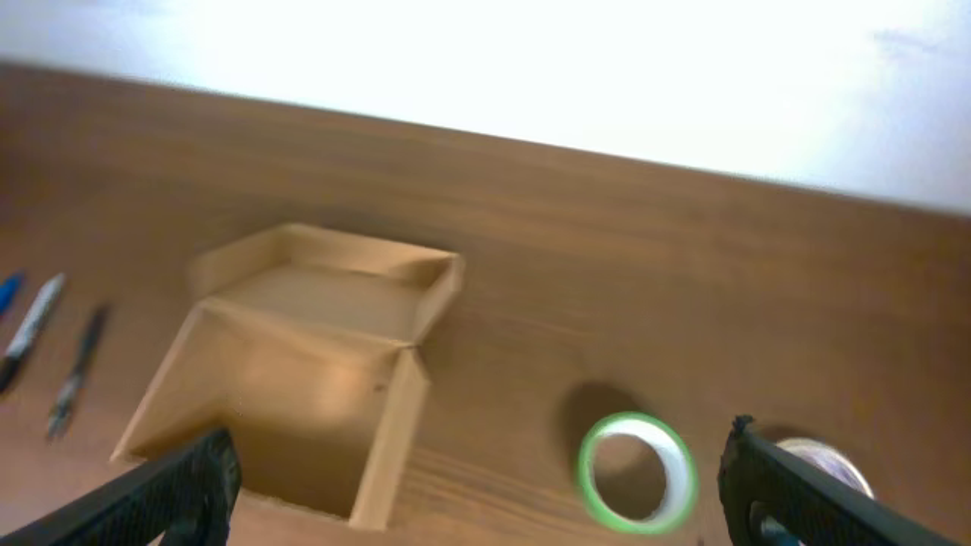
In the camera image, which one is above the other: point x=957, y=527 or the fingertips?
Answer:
the fingertips
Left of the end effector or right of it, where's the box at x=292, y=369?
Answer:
left
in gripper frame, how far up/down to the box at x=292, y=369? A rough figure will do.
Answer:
down 222mm
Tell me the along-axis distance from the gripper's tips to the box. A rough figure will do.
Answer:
333mm
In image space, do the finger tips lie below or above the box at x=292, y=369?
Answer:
below
